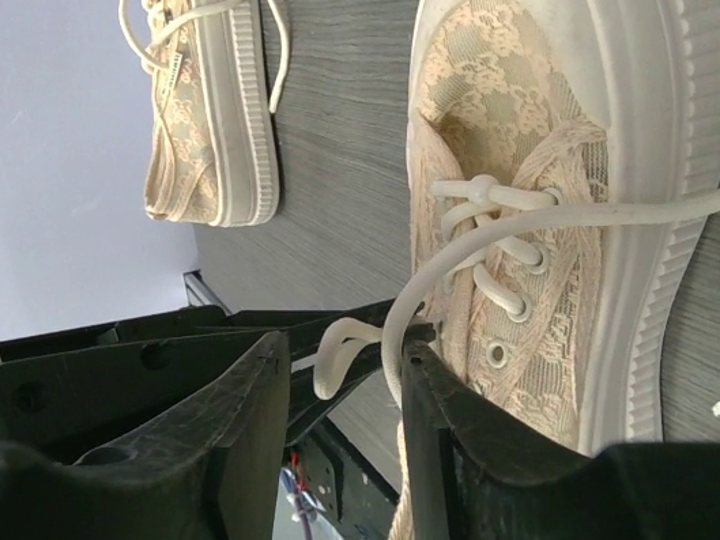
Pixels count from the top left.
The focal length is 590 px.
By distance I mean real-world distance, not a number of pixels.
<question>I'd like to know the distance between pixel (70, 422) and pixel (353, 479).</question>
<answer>It's about 34.5 centimeters.</answer>
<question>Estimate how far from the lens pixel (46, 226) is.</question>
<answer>Depth: 66.7 centimeters.</answer>
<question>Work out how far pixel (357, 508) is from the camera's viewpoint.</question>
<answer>Pixel (357, 508) sits about 46.5 centimeters away.</answer>
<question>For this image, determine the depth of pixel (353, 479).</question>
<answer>Its depth is about 46.0 centimeters.</answer>
